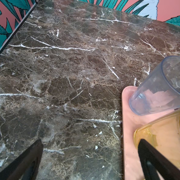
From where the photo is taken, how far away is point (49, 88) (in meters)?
0.277

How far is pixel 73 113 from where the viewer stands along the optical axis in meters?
0.259

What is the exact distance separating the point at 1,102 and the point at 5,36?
27.5 cm

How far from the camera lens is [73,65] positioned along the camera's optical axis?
12.64 inches

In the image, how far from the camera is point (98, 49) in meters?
0.366

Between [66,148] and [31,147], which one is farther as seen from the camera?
[66,148]

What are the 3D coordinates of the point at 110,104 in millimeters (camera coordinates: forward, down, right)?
(282, 37, 56)

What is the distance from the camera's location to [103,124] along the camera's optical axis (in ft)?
0.844

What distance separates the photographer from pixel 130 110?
0.279 metres

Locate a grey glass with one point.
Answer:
(166, 87)

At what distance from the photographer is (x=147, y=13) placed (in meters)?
0.500

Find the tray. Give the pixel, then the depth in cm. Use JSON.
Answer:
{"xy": [127, 124], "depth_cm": 26.3}

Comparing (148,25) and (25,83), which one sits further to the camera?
(148,25)

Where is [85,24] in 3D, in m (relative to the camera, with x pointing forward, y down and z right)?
(0.414, -0.255, -0.020)

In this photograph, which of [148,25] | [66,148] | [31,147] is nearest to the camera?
[31,147]

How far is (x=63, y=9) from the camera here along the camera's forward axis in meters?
0.436

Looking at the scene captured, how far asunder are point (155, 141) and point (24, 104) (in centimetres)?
28.9

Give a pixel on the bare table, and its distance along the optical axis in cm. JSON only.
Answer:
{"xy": [57, 77], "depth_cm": 29.4}

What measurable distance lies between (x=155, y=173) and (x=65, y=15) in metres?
0.516

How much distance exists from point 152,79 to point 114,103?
124 mm
